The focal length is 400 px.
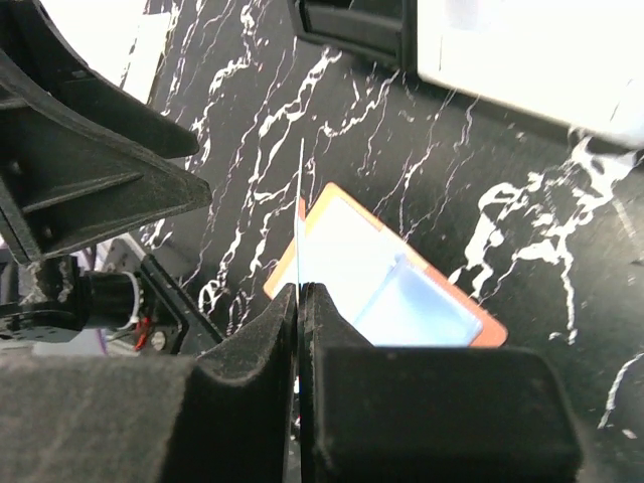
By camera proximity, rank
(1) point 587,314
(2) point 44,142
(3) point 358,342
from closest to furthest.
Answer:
1. (3) point 358,342
2. (2) point 44,142
3. (1) point 587,314

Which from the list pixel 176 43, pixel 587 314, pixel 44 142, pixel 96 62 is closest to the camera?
pixel 44 142

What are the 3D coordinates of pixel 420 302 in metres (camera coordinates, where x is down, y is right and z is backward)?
(0.034, 0.058, -0.236)

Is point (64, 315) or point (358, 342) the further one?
point (64, 315)

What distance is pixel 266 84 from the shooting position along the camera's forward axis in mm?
364

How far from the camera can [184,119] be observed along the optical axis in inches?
17.58

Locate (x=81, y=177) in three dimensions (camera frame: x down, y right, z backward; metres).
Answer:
(-0.029, -0.105, -0.171)

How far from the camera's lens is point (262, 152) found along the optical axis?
0.356 metres

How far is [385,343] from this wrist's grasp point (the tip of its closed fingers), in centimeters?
11.6

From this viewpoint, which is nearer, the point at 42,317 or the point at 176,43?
the point at 42,317

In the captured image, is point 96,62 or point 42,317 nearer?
point 42,317

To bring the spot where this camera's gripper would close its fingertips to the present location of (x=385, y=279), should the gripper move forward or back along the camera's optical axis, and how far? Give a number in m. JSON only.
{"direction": "forward", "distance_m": 0.103}

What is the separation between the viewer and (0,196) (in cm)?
15.1

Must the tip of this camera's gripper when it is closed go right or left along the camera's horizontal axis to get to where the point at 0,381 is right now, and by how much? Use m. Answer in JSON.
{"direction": "left", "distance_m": 0.018}

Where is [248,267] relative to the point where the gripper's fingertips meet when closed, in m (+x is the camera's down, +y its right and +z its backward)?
(0.002, -0.057, -0.199)

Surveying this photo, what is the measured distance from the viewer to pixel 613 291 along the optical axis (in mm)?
185

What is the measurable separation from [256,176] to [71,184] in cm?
19.6

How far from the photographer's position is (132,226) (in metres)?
0.188

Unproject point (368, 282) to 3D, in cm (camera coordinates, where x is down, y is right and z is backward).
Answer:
(2.4, 3.0, -26.1)

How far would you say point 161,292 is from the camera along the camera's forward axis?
0.422 meters

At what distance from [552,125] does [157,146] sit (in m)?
0.243

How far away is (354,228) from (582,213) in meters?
0.132

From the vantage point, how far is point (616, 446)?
176 mm

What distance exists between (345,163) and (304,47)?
12.2 centimetres

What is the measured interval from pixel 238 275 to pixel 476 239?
208 millimetres

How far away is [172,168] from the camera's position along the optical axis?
187 mm

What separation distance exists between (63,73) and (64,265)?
19.8cm
